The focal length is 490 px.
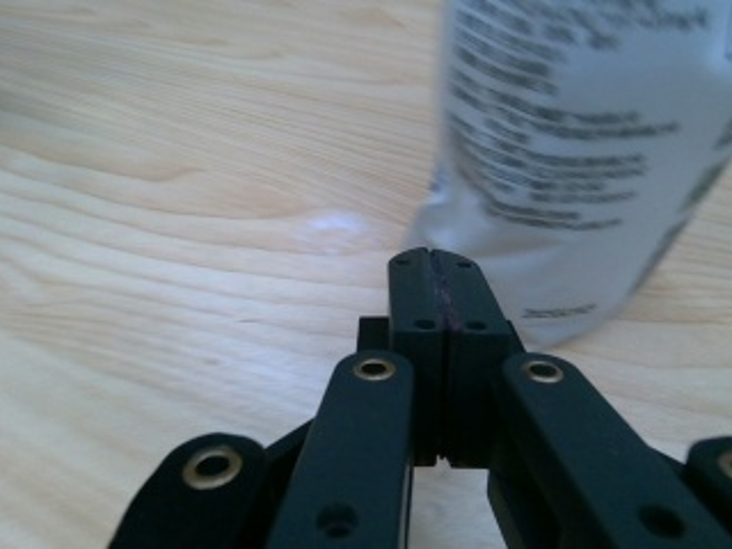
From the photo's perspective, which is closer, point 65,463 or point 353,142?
point 65,463

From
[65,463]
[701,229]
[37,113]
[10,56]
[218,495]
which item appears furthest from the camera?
[10,56]

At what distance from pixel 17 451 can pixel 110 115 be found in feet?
0.489

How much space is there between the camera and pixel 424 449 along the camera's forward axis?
81 millimetres

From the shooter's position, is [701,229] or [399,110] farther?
[399,110]

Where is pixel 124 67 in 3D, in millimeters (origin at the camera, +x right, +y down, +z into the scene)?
(-117, -101, 243)

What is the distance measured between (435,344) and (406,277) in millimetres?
20

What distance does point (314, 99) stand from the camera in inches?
9.02

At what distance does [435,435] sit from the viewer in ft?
0.266

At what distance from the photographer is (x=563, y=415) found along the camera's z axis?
61mm

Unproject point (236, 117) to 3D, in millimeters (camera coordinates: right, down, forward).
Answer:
(-56, -69, 218)

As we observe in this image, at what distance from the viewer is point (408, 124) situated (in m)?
0.219

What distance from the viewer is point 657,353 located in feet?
0.473

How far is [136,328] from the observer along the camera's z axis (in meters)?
0.146

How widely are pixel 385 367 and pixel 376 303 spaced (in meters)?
0.081

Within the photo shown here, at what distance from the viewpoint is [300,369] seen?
0.139 m

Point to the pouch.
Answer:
(600, 138)

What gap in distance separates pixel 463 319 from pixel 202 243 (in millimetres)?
115
